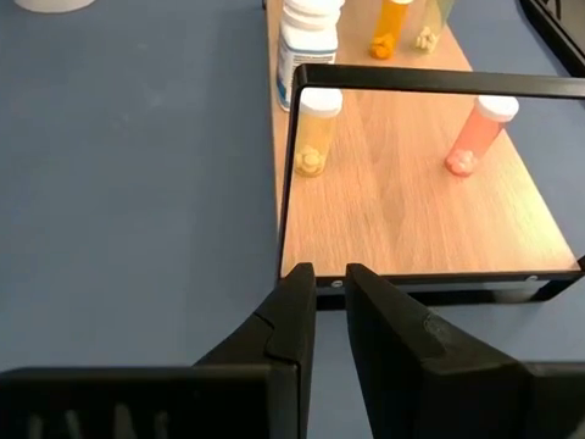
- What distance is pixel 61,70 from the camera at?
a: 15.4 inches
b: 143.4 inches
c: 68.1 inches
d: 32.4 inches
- a: 15.4 inches
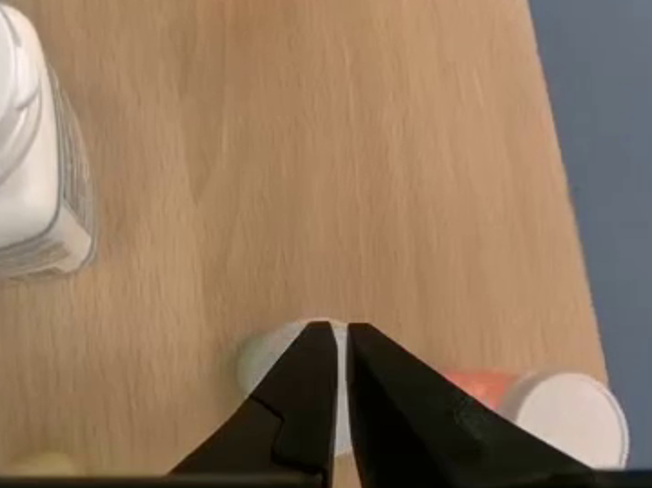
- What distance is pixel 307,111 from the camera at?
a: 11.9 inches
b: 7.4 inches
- b: 7.4 inches
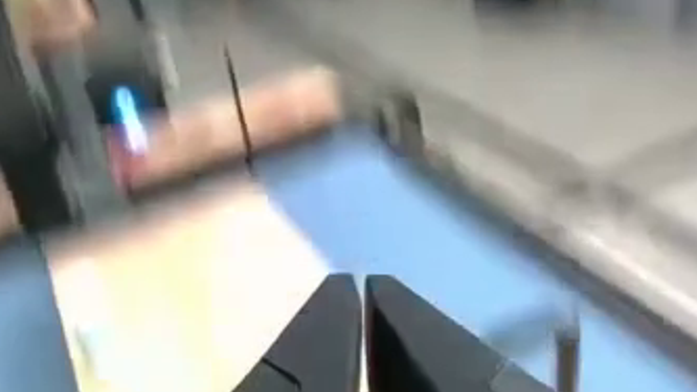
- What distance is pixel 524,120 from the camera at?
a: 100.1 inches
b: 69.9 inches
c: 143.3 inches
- a: 100.1 inches
